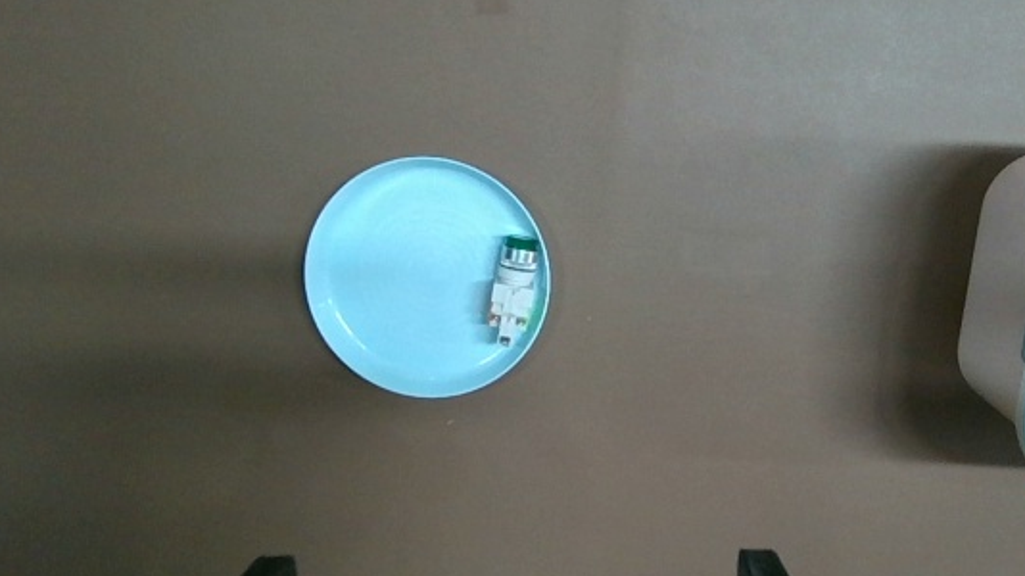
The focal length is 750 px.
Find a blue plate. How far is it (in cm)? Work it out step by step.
Position in the image: (402, 250)
Edge pixels: (306, 277), (549, 277)
Size in pixels = 549 - 306 = 243 px
Physical size: about 18.5 cm
Depth = focal length * physical size / size in pixels = 750 * 18.5 / 243 = 57.1 cm
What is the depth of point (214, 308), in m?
0.579
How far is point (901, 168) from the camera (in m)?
0.562
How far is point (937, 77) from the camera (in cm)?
54.9
